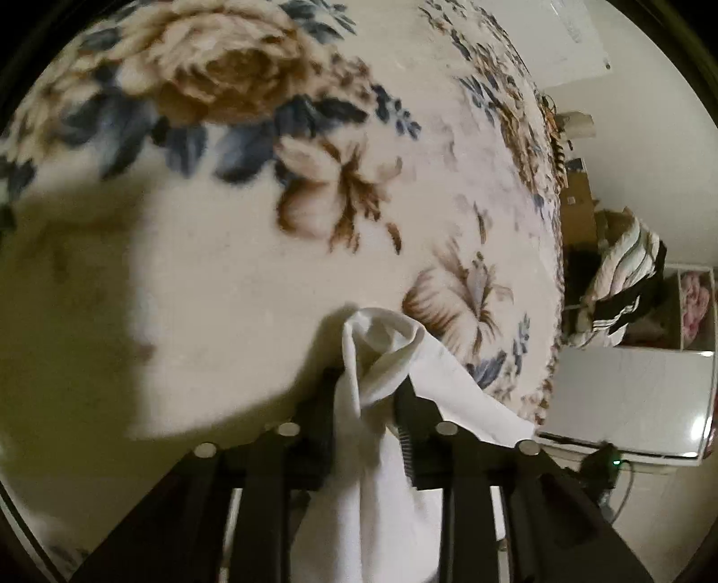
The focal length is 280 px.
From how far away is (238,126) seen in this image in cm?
7.5

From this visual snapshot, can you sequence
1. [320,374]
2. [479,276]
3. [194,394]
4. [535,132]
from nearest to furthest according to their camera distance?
[194,394]
[320,374]
[479,276]
[535,132]

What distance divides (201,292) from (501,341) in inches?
8.89

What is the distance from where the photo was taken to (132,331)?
61 mm

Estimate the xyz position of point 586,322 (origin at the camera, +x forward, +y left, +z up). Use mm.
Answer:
(1039, -1201, -92)

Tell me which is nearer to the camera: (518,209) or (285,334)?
(285,334)

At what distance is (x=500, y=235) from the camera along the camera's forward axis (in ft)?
0.678

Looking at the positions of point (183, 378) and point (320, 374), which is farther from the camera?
point (320, 374)

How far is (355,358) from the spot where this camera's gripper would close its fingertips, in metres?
0.031

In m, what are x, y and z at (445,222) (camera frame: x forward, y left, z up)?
(0.151, -0.054, 0.049)

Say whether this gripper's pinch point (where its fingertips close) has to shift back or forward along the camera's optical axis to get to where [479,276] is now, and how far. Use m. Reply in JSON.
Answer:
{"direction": "forward", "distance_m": 0.049}

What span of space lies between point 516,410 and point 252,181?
0.331 m

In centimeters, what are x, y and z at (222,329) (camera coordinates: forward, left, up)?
(7.9, 4.2, -0.8)

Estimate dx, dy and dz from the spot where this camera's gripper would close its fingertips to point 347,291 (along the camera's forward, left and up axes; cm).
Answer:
(-2.2, 0.3, 4.0)

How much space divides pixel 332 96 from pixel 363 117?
0.019 metres

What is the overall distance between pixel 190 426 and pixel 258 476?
3.3 centimetres

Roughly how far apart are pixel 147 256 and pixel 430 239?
0.131 meters

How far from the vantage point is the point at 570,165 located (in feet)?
2.887

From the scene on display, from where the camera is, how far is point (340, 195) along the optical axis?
4.11 inches

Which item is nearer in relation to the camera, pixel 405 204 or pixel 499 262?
pixel 405 204

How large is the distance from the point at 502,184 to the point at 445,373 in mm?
196

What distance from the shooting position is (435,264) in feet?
0.475

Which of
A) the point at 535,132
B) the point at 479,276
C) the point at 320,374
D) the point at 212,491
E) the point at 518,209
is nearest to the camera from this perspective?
the point at 212,491

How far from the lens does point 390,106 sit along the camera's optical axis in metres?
0.122

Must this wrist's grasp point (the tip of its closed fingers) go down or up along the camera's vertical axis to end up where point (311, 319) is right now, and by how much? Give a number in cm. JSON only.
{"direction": "up", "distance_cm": 2.9}

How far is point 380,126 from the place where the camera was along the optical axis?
0.118 m

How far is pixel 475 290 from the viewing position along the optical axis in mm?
176
